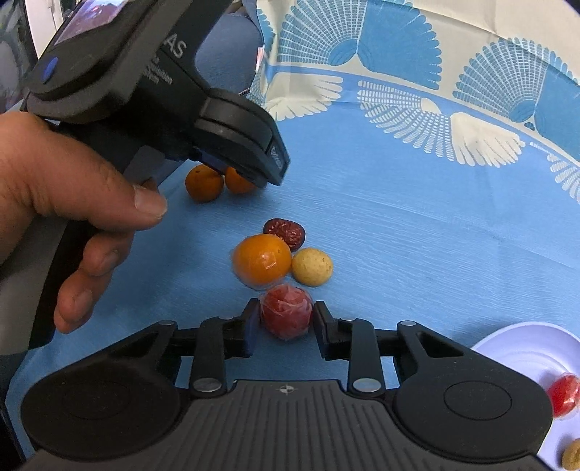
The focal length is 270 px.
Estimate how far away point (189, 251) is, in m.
0.220
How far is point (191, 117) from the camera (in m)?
0.092
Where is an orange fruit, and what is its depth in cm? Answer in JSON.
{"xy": [204, 183], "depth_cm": 24.5}
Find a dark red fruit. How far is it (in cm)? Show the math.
Position in the image: (289, 231)
Edges: (269, 220), (303, 242)
Apparent size = √((303 - 269)² + (242 - 220)²) = 40 px
True size ≈ 3.2 cm
Distance = focal length · true size / apparent size = 270 · 3.2 / 40 = 21.6 cm
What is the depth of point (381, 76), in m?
0.352
